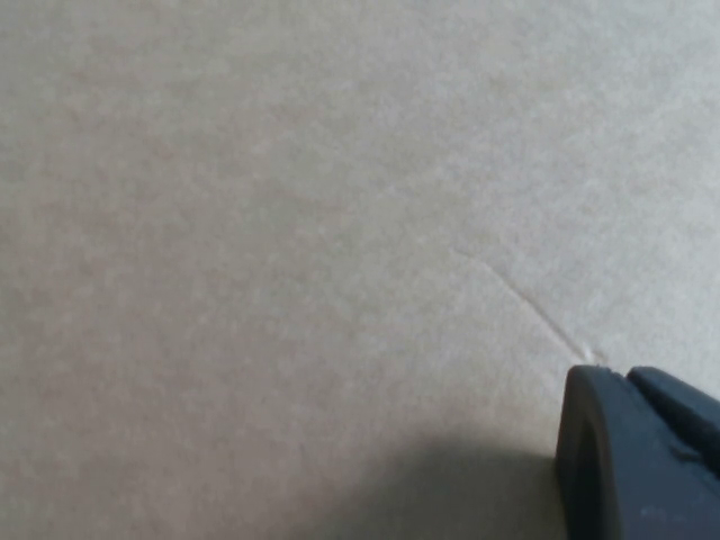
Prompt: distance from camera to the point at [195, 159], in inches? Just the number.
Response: 5.3

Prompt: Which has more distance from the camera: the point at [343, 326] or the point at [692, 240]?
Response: point at [692, 240]

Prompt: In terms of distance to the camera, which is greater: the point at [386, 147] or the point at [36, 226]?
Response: point at [386, 147]

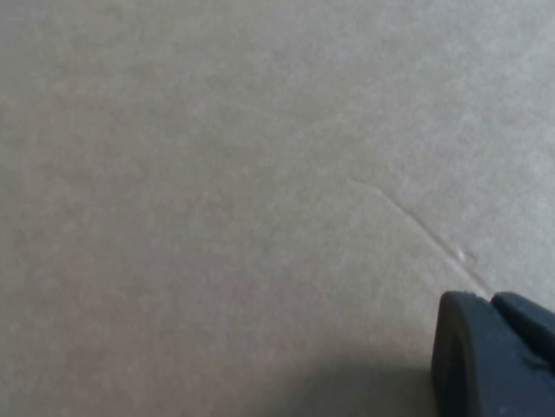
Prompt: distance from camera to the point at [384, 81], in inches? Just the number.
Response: 6.4

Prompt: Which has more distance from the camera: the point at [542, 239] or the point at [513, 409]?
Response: point at [542, 239]

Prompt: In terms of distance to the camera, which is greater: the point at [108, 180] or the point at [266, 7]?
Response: point at [266, 7]

